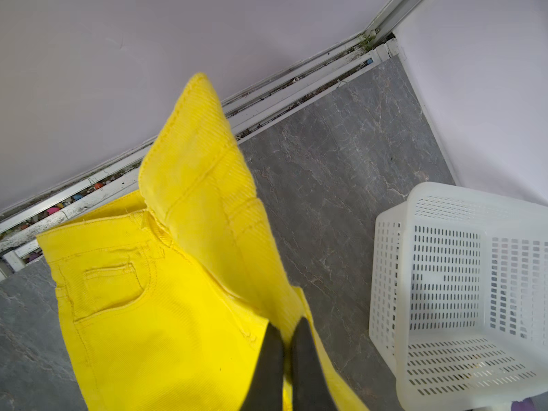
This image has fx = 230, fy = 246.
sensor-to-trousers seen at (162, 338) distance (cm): 27.8
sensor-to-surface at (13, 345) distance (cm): 24.8
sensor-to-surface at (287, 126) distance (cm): 34.8
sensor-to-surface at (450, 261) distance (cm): 43.2
